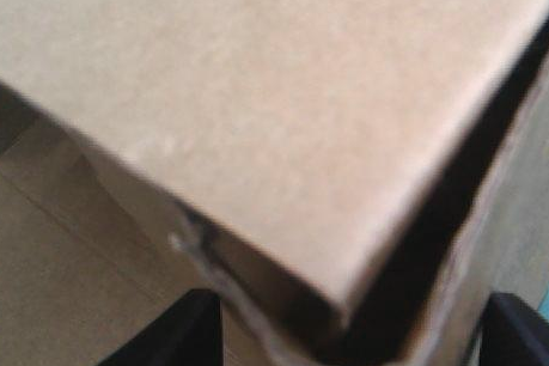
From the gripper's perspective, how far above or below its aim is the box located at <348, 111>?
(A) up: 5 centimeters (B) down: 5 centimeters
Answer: (A)
